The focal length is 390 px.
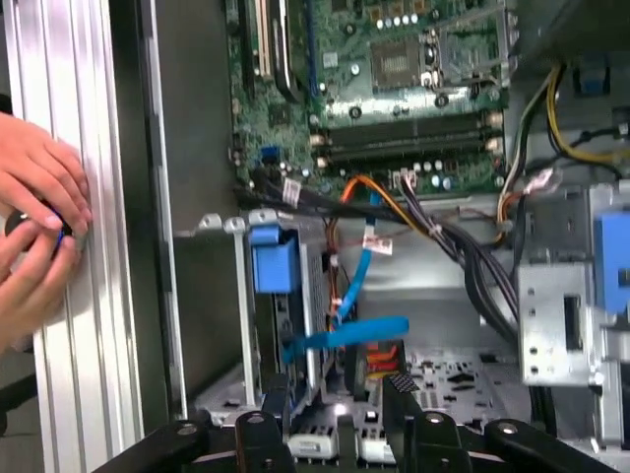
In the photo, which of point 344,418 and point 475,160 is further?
point 475,160

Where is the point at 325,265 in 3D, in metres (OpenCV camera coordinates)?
(0.010, 0.019, 0.299)

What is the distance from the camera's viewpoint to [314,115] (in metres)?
0.361

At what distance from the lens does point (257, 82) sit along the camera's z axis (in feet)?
1.224

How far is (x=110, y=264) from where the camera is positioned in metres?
0.444

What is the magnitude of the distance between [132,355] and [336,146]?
0.331 metres

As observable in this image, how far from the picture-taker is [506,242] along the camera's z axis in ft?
1.002

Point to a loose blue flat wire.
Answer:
(345, 336)

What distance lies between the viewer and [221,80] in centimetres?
36.3

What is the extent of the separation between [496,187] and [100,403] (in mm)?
486

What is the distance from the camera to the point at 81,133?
446 millimetres

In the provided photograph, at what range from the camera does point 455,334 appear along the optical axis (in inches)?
14.14

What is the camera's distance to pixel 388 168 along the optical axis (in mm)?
343

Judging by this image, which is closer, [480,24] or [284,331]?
[284,331]

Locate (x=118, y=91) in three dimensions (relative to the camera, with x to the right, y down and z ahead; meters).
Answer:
(-0.115, -0.089, 0.230)

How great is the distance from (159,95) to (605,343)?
0.276 m

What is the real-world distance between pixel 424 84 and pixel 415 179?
0.085 meters

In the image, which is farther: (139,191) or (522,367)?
(139,191)
